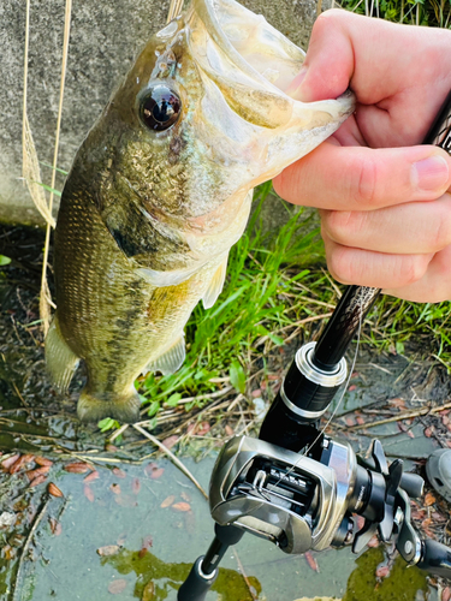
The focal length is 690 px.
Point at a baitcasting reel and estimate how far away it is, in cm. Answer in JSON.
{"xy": [313, 497], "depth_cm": 29.3}
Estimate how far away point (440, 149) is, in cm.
24.3
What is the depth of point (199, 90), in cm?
25.3
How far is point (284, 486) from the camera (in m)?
0.297
